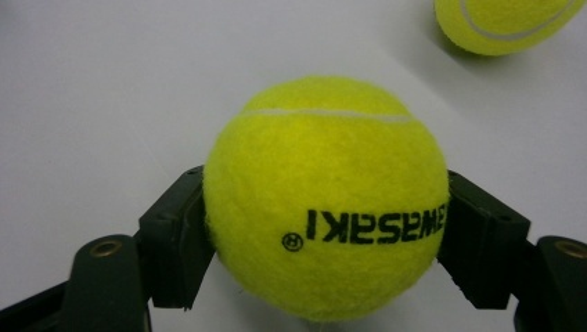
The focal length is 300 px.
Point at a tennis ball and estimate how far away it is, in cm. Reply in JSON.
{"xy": [327, 176], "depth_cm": 6.0}
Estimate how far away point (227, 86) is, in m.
0.17
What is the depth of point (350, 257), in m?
0.06
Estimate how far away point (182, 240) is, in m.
0.07
